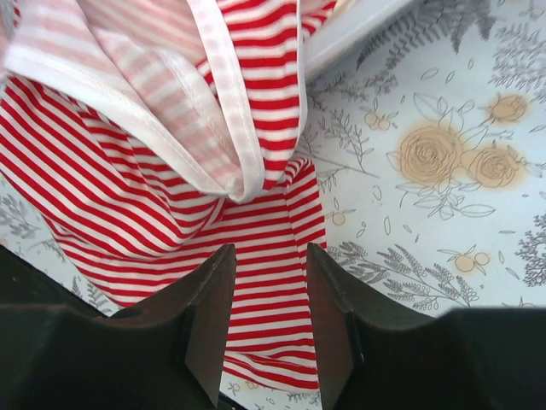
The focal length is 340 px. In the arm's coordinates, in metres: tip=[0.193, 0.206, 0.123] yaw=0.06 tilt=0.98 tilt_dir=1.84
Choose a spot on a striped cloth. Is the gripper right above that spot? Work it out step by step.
Striped cloth: at (152, 115)
Spot straight below the gripper: (316, 244)
Error right in the picture ≈ -0.043 m
Error up in the picture ≈ 0.057 m
Picture right, in the arm's axes = (cos(yaw), sin(yaw)) = (cos(0.06), sin(0.06)) = (0.998, 0.060)
Picture up, in the arm's axes = (-sin(yaw), cos(yaw)) = (-0.060, 0.998)
Move = error right * picture right + error up * picture up = -0.043 * (0.998, 0.060) + 0.057 * (-0.060, 0.998) = (-0.046, 0.054) m
New position = tip + move = (0.193, 0.206) + (-0.046, 0.054) = (0.147, 0.260) m
Distance to move = sqrt((-0.046)^2 + 0.054^2) = 0.071 m
Lined up (within 0.02 m)? 0.071 >= 0.02, so no
